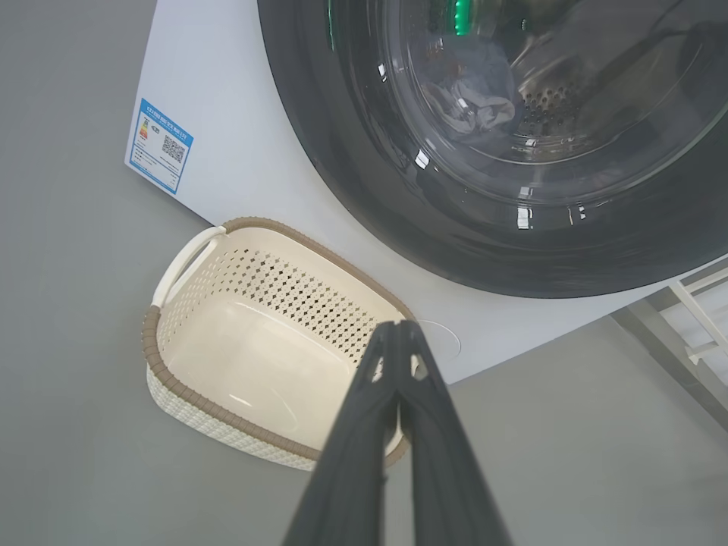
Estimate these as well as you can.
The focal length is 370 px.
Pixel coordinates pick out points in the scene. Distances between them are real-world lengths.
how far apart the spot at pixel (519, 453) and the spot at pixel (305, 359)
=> 44.8 cm
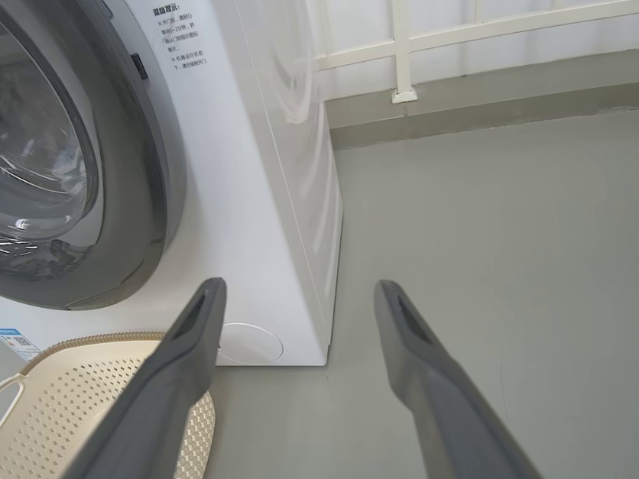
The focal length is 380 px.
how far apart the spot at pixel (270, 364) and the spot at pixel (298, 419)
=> 8.9 cm
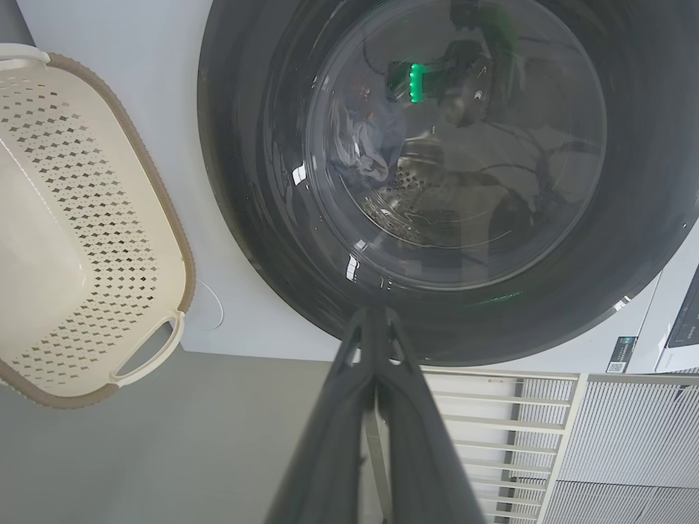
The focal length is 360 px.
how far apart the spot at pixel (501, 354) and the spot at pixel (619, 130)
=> 25.5 cm
